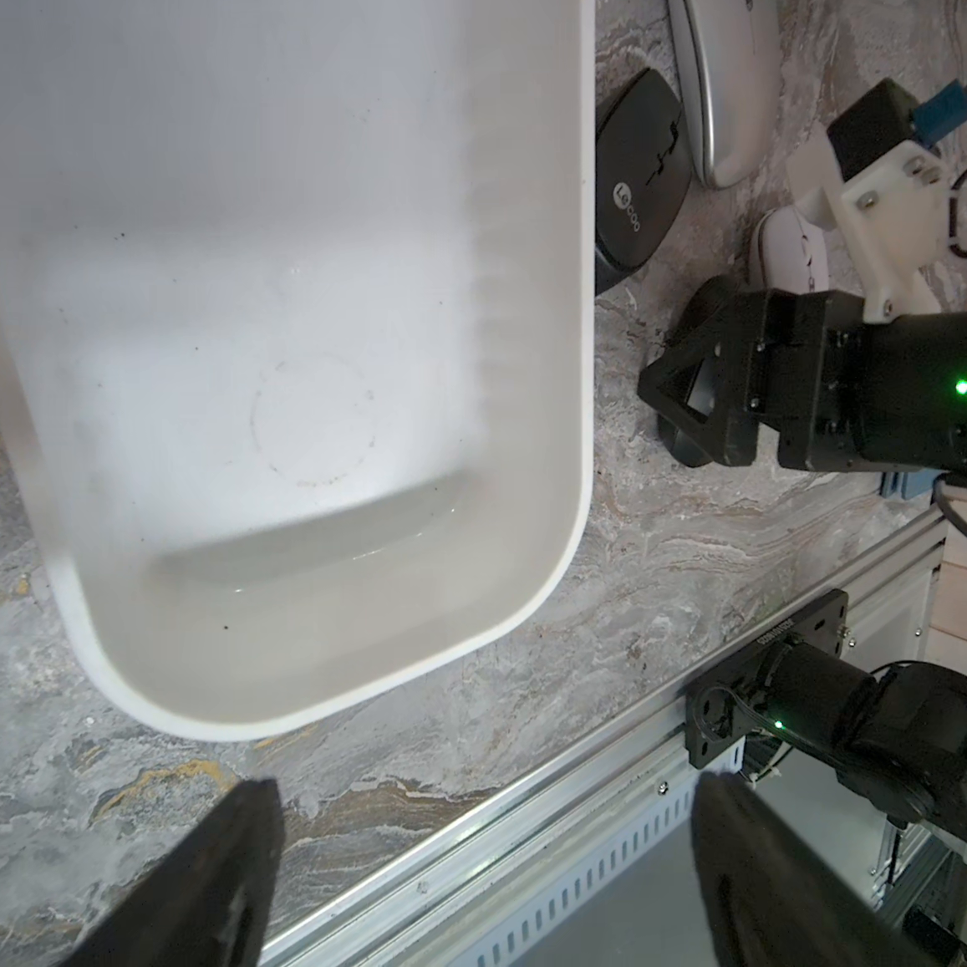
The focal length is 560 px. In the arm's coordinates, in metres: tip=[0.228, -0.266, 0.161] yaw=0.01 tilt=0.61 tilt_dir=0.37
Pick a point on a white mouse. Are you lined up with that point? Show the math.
White mouse: pixel (787, 262)
Going straight down, the gripper lands at: (276, 533)
Error right in the image ≈ 0.276 m
Error up in the image ≈ 0.099 m
Image right, in the arm's axes = (cos(yaw), sin(yaw)) = (cos(0.01), sin(0.01)) = (1.000, 0.010)
Image up, in the arm's axes = (-sin(yaw), cos(yaw)) = (-0.010, 1.000)
Move = error right × image right + error up × image up = 0.276 × (1.000, 0.010) + 0.099 × (-0.010, 1.000) = (0.275, 0.102) m
Goal = tip + move = (0.228, -0.266) + (0.275, 0.102) = (0.503, -0.164) m
Length of the move = √(0.275² + 0.102²) = 0.293 m
Lined up (within 0.02 m)? 0.293 ≥ 0.02, so no
